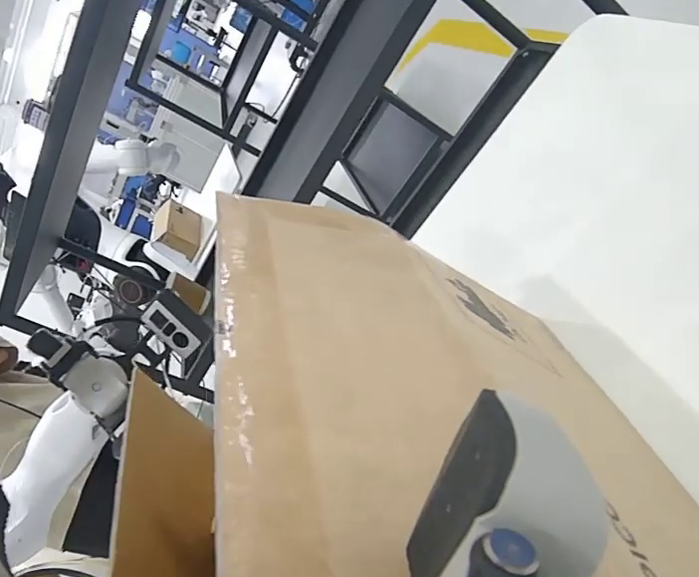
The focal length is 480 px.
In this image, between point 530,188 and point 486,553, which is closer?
point 486,553

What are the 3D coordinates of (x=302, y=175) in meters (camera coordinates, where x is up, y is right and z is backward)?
(0.159, -0.072, -0.736)

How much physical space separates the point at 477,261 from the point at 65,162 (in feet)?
1.87

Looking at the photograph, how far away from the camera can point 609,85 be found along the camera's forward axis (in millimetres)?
479

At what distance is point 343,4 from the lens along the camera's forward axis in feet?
2.89

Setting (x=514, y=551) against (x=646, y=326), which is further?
(x=646, y=326)

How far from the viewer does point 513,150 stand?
55.2 centimetres

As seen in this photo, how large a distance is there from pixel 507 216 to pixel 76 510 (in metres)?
0.82

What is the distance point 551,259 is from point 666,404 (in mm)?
159

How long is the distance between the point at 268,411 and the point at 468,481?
6.3 cm

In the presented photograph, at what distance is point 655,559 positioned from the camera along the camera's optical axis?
174 millimetres

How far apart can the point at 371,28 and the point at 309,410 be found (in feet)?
2.39

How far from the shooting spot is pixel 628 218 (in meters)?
0.40

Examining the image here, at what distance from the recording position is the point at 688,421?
11.88 inches

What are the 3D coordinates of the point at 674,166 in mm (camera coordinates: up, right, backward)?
(82, 224, -391)

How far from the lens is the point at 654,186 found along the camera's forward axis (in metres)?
0.40

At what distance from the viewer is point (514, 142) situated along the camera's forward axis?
55.5 cm

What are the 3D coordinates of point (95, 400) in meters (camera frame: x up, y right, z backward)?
(-0.100, -0.228, -0.392)

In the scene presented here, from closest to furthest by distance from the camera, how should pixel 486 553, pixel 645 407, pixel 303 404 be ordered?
pixel 486 553, pixel 303 404, pixel 645 407

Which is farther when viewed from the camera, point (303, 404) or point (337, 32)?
point (337, 32)

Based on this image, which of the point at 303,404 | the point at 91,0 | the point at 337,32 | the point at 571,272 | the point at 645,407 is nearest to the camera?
the point at 303,404

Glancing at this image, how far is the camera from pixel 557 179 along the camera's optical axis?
48.1 centimetres

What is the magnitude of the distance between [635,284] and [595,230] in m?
0.07
